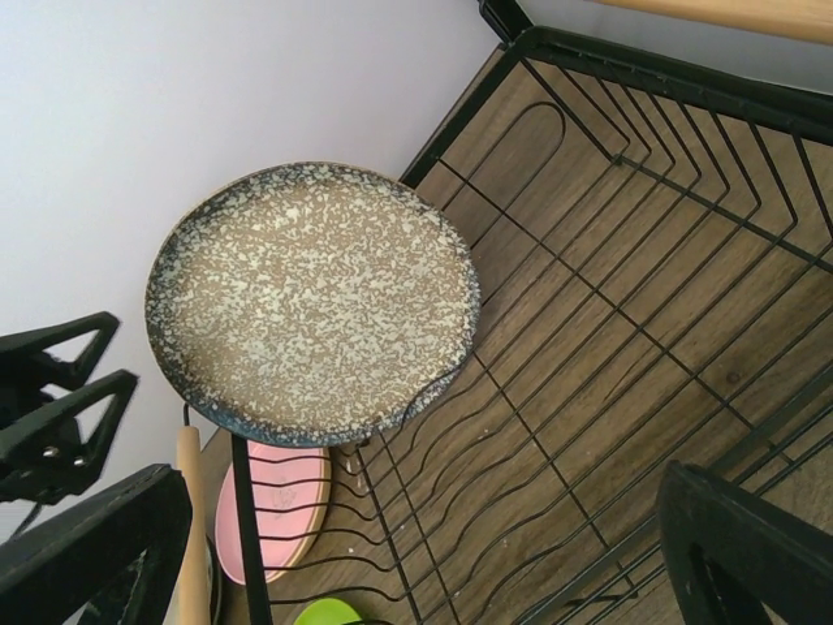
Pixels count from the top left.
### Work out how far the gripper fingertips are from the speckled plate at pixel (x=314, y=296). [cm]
The gap is 34.7 centimetres.

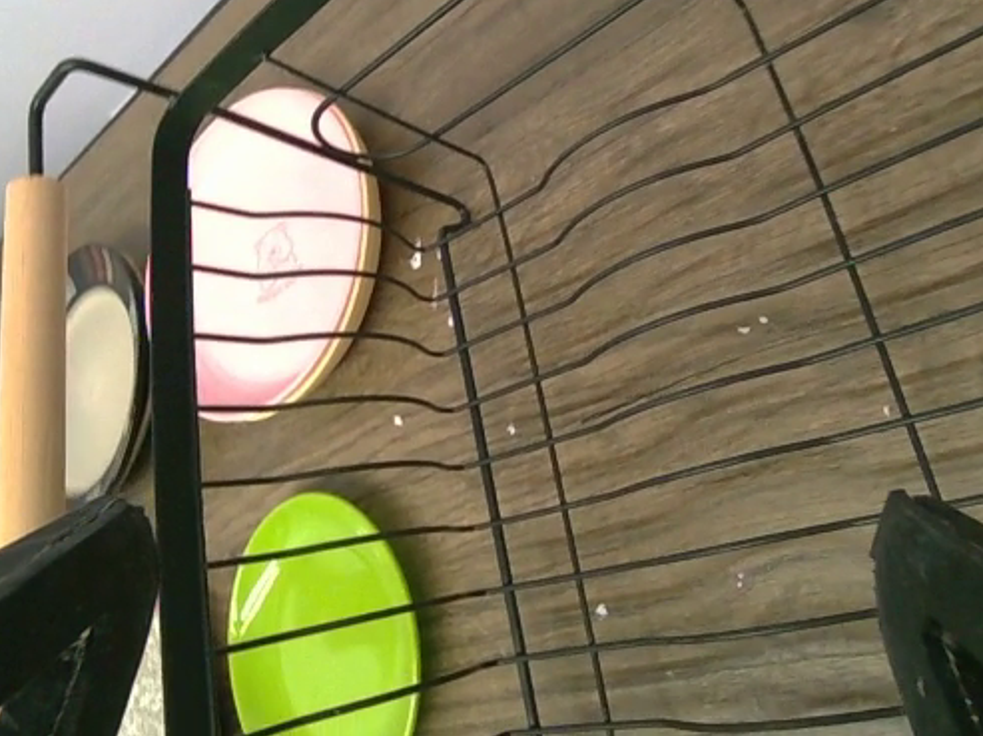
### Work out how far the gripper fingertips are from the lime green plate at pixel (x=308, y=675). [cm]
The gap is 37.8 centimetres.

